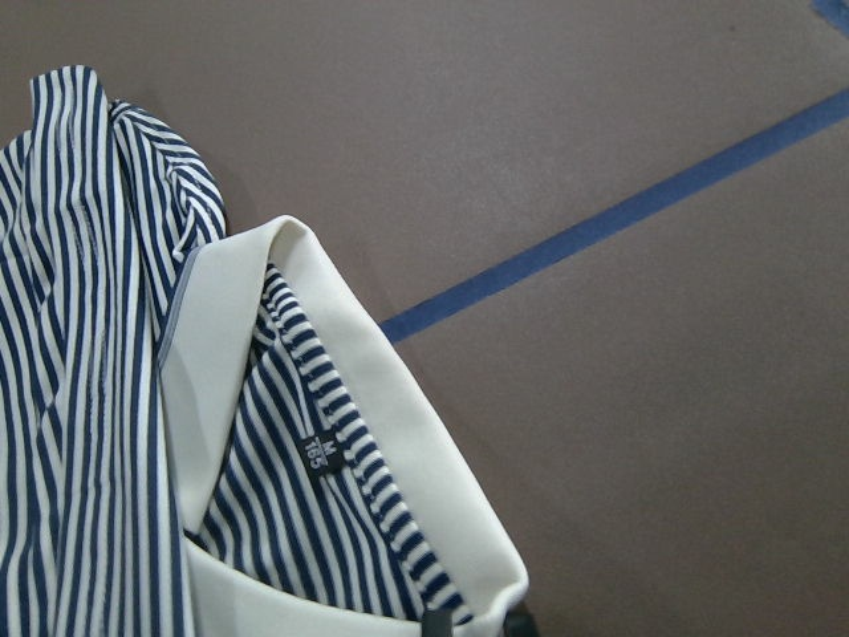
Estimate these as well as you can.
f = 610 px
Input: How wide is the small dark label seen at <320, 450> where the fingers would close on it, in inches? Format: JSON
Output: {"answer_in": 0.5}
